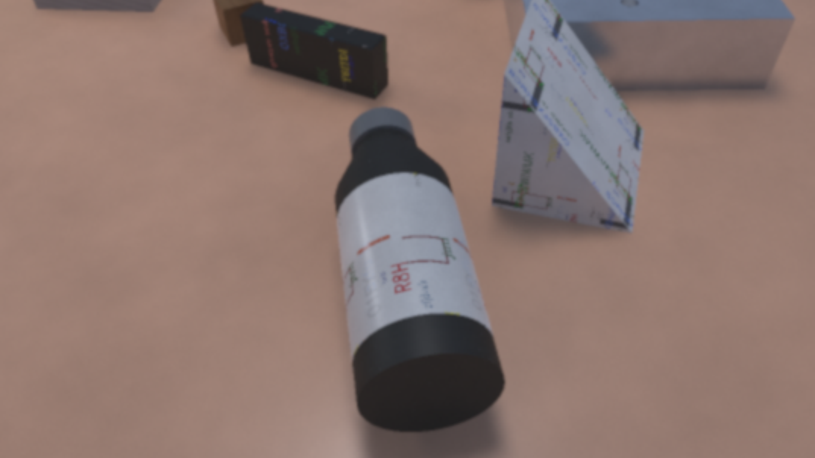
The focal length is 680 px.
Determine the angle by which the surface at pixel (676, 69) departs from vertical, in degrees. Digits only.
0
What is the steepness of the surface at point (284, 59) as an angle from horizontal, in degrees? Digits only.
90
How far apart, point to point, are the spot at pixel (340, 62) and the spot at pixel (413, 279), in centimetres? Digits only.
18.1
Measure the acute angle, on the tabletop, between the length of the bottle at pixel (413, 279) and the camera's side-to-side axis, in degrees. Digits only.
82
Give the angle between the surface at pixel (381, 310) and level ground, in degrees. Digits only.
32
